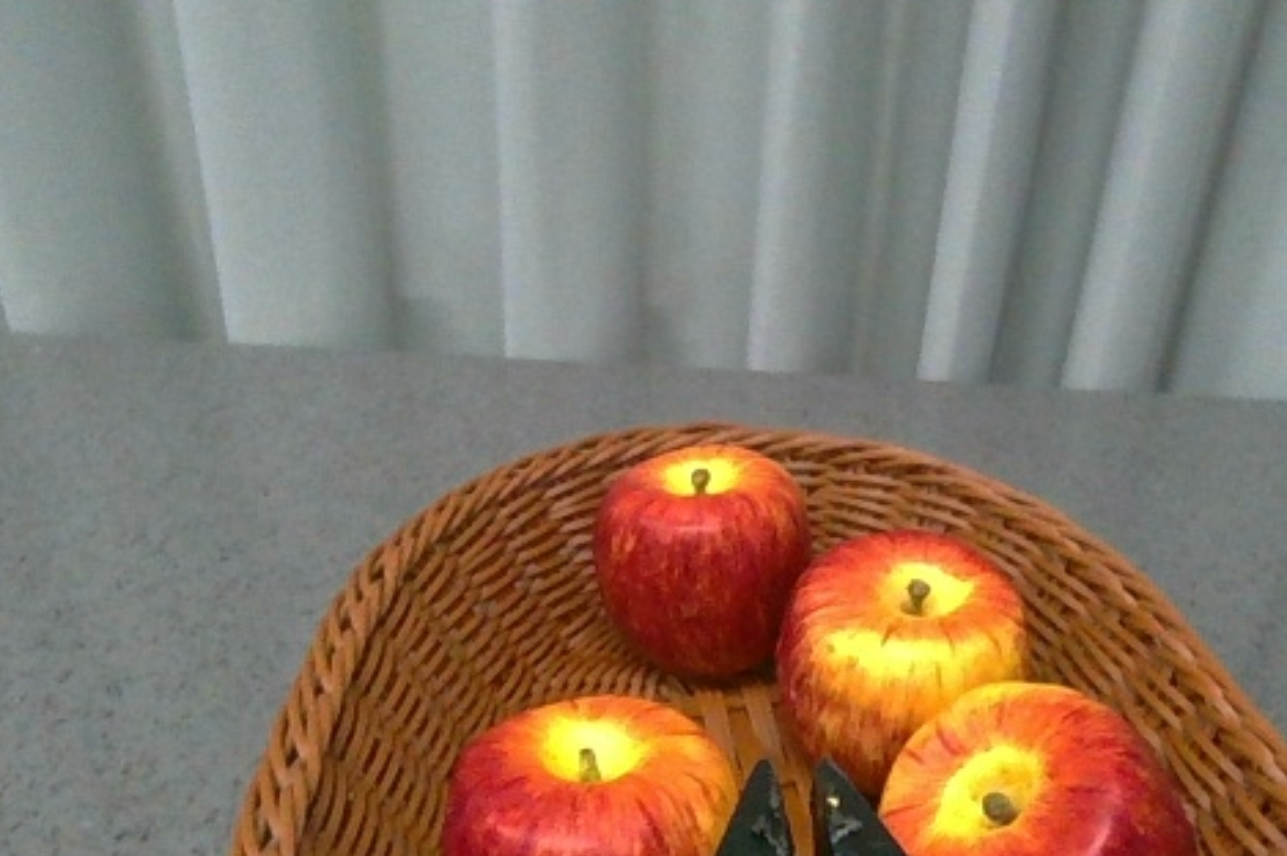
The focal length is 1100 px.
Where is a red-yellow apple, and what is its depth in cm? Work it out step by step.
Pixel: (701, 528)
Endpoints: (701, 445), (701, 676)
Apparent size = 676 - 445 = 231 px
Real size ~ 7.4 cm
Depth = focal length * real size / apparent size = 1100 * 7.4 / 231 = 35.2 cm
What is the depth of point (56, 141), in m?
0.604
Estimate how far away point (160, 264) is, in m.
0.670
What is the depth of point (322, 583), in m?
0.431
